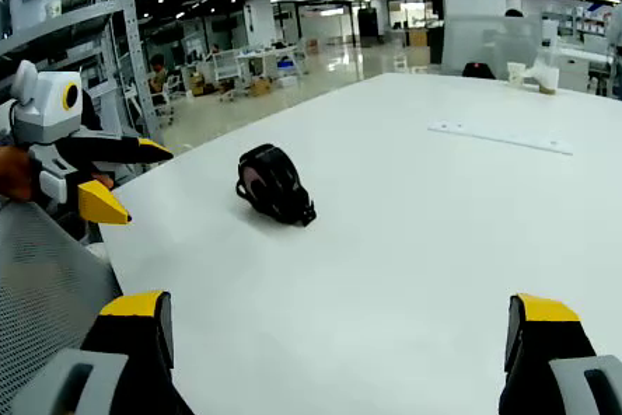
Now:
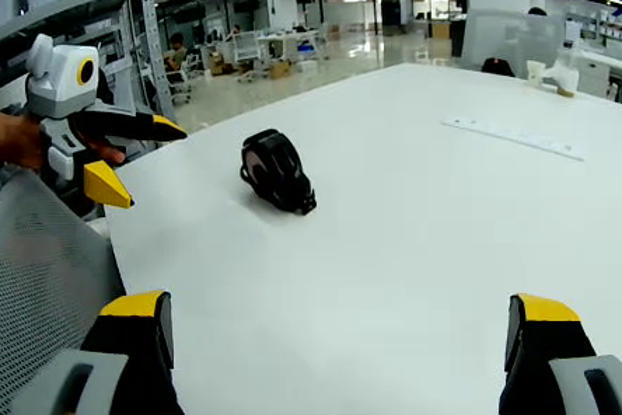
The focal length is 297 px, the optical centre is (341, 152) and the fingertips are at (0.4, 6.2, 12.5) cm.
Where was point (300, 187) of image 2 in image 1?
[299, 199]
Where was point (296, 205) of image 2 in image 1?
[296, 217]
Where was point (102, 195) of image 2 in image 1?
[98, 214]
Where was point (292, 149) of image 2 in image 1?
[289, 162]
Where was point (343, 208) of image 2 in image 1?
[341, 217]
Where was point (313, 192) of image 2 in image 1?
[313, 204]
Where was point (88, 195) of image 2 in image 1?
[84, 216]
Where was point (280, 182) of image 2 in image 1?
[279, 196]
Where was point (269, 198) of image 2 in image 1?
[268, 212]
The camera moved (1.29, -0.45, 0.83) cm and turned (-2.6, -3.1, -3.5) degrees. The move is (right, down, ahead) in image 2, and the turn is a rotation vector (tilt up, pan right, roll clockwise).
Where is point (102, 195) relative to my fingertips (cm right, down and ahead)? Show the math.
Match in image 1: (98, 214)
Lens distortion: too large to triangulate
Depth by eye ~ 16.8 cm
Right of the camera ~ -18.0 cm
Down from the camera ~ 3.2 cm
From the fingertips = (right, down, depth) - fingertips = (-18.0, 3.2, 16.8) - (0.4, 6.2, 12.5) = (-18.4, -3.0, 4.3) cm
Between the fingers? no
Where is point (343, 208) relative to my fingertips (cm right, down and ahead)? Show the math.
Match in image 1: (341, 217)
Lens distortion: too large to triangulate
Depth by eye ~ 34.1 cm
Right of the camera = (x - centre x) * depth / focal length = (343 - 341) * 34.1 / 297 = 0.2 cm
Down from the camera = (y - centre y) * depth / focal length = (208 - 152) * 34.1 / 297 = 6.4 cm
From the fingertips = (right, down, depth) - fingertips = (0.2, 6.4, 34.1) - (0.4, 6.2, 12.5) = (-0.2, 0.2, 21.6) cm
Between the fingers? no
